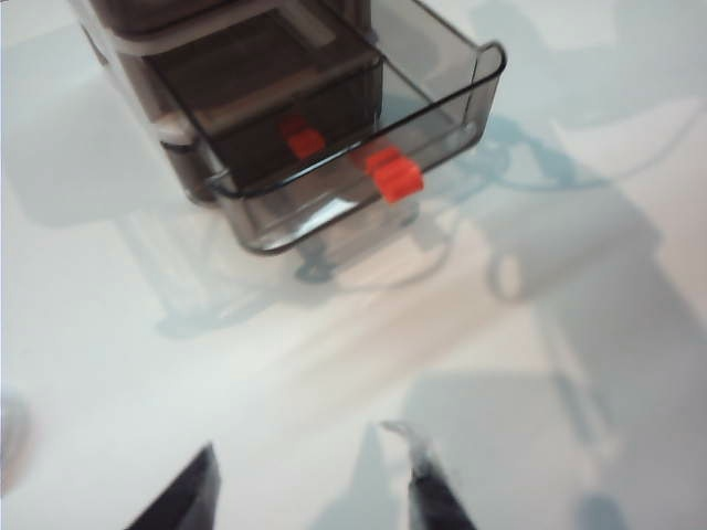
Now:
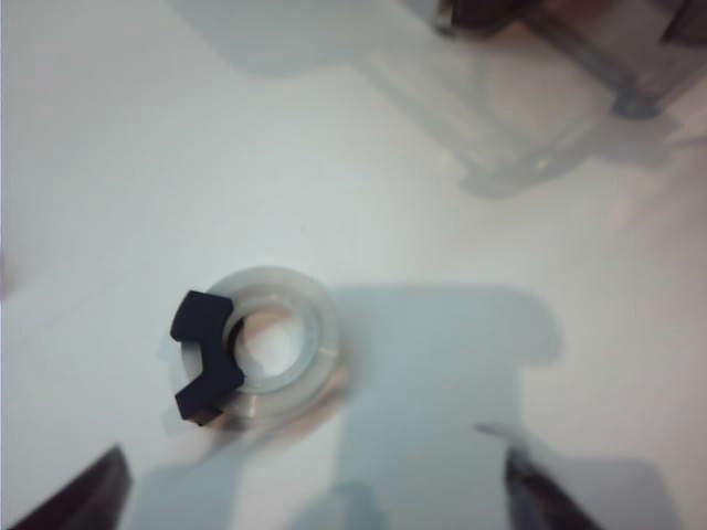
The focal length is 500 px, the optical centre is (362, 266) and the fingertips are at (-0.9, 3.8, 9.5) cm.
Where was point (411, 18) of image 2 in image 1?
[176, 185]
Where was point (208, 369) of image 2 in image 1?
out of view
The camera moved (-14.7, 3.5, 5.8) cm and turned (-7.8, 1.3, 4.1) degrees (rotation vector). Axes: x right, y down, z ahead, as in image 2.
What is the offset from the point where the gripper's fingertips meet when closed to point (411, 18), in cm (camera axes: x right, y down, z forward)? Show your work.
Same point in image 1: (176, 185)
Lens distortion: small
Without the rotation = (176, 185) rotated by (7.8, -1.3, -4.1) degrees = (149, 127)
Parallax in x = 149 - 411 = -262 px
Pixels from centre = 149 - 362 = -213 px
Depth = (focal length * move right - pixels from centre * move ahead) / parallax = (500 * (-14.7) - (-213) * 5.8) / (-262) = (-7350 - (-1235.4)) / (-262) = -6114.6 / (-262) = 23.3 cm
Right of the camera = (x - centre x) * depth / focal length = (411 - 362) * 23.3 / 500 = 2.3 cm
Down from the camera = (y - centre y) * depth / focal length = (18 - 266) * 23.3 / 500 = -11.6 cm
Offset = (right, down, depth) - fingertips = (2.3, -11.6, 23.3) - (-0.9, 3.8, 9.5) = (3.2, -15.4, 13.8) cm
Between the fingers? no
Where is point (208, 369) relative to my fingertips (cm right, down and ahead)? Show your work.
Same point in image 1: out of view, so can't triangulate
Depth ~ 15.2 cm
Right of the camera = (x - centre x) * depth / focal length = (208 - 362) * 15.2 / 500 = -4.7 cm
Down from the camera = (y - centre y) * depth / focal length = (369 - 266) * 15.2 / 500 = 3.1 cm
Offset = (right, down, depth) - fingertips = (-4.7, 3.1, 15.2) - (-0.9, 3.8, 9.5) = (-3.8, -0.7, 5.7) cm
Between the fingers? no
